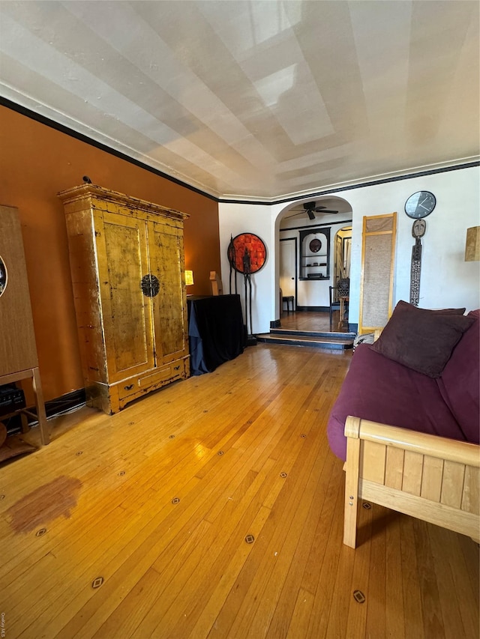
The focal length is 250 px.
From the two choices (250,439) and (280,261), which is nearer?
(250,439)

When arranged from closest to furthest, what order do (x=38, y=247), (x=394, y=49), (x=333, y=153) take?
(x=394, y=49) → (x=38, y=247) → (x=333, y=153)

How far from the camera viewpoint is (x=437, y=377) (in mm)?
1685

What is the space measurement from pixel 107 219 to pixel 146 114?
1.02 m

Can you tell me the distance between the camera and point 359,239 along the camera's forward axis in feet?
13.8

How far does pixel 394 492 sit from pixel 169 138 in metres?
3.38

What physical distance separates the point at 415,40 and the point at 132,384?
3408 mm

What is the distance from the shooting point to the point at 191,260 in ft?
13.0

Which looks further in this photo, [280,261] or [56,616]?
[280,261]

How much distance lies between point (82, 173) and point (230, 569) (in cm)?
323

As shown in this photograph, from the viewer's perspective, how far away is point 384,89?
2078 mm

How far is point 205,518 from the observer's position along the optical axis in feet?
4.16

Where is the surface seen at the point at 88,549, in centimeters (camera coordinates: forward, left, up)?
(114, 69, -104)

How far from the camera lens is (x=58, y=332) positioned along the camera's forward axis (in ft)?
7.72

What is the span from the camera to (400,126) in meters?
2.62

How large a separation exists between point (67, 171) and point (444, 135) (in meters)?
4.00

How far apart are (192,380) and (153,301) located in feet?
3.56

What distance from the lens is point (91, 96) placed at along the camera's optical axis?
6.63 ft

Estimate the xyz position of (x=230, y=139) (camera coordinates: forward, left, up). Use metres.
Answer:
(2.72, 0.10, 1.94)

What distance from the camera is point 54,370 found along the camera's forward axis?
7.64ft

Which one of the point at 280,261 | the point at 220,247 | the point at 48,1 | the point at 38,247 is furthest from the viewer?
the point at 280,261

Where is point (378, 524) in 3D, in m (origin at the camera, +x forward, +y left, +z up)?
(1.22, -0.67, -0.99)

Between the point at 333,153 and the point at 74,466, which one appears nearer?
the point at 74,466
